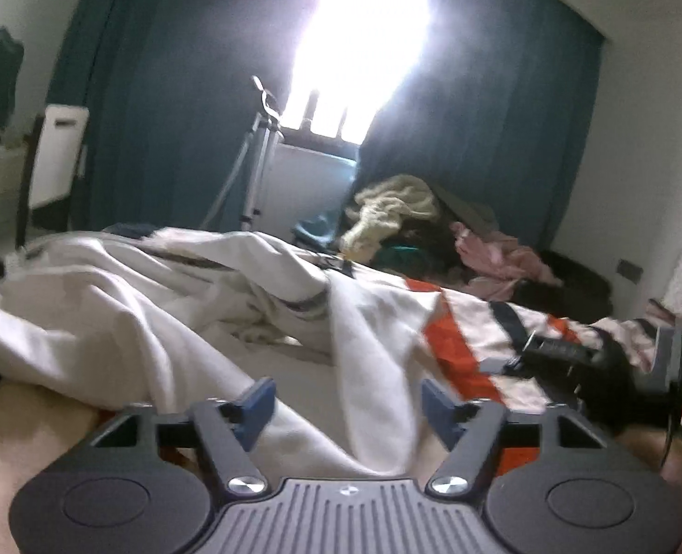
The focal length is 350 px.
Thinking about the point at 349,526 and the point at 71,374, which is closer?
the point at 349,526

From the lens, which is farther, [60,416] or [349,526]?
[60,416]

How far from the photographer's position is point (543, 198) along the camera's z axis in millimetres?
1897

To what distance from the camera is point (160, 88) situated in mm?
1407

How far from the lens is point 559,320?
0.790 metres

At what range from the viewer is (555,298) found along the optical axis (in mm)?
1264

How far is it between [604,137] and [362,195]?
5.375ft

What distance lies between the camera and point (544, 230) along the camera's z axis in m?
1.977

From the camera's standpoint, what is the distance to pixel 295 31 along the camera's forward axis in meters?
1.418

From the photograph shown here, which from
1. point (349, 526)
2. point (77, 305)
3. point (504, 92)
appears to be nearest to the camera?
point (349, 526)

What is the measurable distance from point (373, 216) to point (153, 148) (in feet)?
3.799

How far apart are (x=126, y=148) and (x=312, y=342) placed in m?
1.684

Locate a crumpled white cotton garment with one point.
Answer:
(169, 312)

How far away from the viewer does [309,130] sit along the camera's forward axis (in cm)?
177.8

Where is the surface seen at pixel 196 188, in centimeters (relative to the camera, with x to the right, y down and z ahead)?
(-71.9, -45.1, 160.8)

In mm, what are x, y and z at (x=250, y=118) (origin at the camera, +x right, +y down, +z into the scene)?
(-438, -773, 1542)

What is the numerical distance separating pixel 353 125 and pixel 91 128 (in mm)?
1454

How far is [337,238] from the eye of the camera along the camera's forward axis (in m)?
1.581
